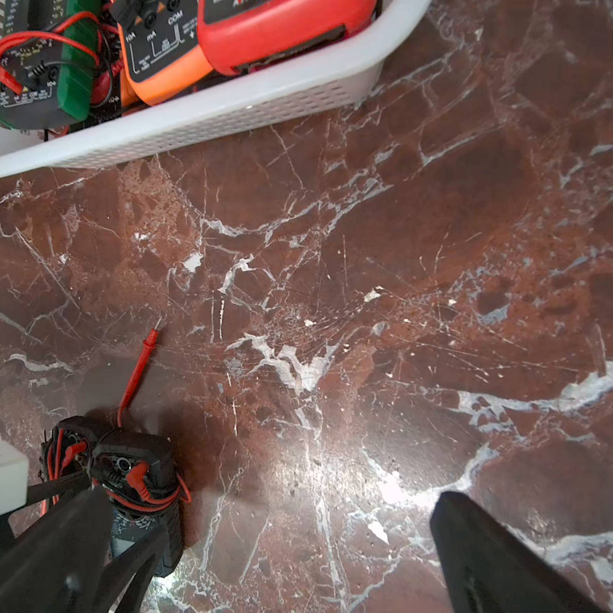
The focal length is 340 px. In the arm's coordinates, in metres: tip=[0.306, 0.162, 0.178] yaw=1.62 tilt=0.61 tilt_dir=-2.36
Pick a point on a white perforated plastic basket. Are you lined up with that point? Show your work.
White perforated plastic basket: pixel (326, 79)
Where the gripper would land, going straight down: (368, 378)
Error right in the image ≈ -0.005 m
Error up in the image ≈ 0.144 m
Image right, in the arm's axes = (cos(yaw), sin(yaw)) = (cos(1.62), sin(1.62)) = (-0.049, 0.999)
Image up, in the arm's axes = (-sin(yaw), cos(yaw)) = (-0.999, -0.049)
Move = error right · image right + error up · image up = -0.005 · (-0.049, 0.999) + 0.144 · (-0.999, -0.049) = (-0.144, -0.012) m
Goal = tip + move = (0.306, 0.162) + (-0.144, -0.012) = (0.162, 0.150) m
Distance to move = √((-0.144)² + (-0.012)²) = 0.144 m
Lined up (within 0.02 m)? 0.144 ≥ 0.02, so no
